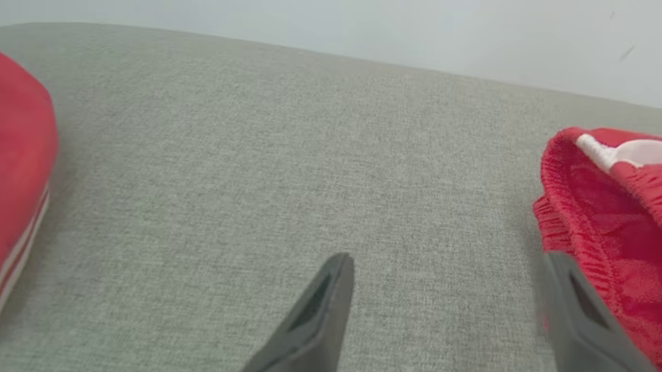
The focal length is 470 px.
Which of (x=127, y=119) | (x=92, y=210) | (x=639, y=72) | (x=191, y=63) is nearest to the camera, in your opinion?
(x=92, y=210)

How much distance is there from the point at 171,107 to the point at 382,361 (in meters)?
0.197

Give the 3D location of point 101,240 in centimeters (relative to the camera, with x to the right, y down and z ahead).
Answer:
(-8.7, 2.2, 20.1)

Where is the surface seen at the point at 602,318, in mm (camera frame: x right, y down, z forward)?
(50, 24, 77)

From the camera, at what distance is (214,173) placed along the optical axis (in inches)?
9.27

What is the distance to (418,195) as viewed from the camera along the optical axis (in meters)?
0.223

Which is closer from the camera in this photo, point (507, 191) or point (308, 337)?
point (308, 337)

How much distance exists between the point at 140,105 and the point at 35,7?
0.419 meters

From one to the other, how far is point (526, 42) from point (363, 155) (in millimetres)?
372

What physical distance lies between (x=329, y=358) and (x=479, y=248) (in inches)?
4.86

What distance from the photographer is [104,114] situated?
0.282m

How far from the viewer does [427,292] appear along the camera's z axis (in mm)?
175

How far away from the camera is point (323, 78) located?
33.7 cm

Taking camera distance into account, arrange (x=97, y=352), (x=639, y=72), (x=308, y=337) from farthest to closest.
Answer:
(x=639, y=72) > (x=97, y=352) > (x=308, y=337)

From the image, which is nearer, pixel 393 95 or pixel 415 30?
pixel 393 95

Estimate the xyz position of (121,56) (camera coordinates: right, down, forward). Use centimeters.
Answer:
(-13.3, -8.2, 35.3)

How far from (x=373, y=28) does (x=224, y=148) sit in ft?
1.157

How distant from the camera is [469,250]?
0.192m

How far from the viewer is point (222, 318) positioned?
169 mm

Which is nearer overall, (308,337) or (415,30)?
(308,337)

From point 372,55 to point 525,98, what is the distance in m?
0.258

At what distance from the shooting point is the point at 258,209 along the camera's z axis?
21.4cm

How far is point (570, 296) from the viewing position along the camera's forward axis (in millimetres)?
84
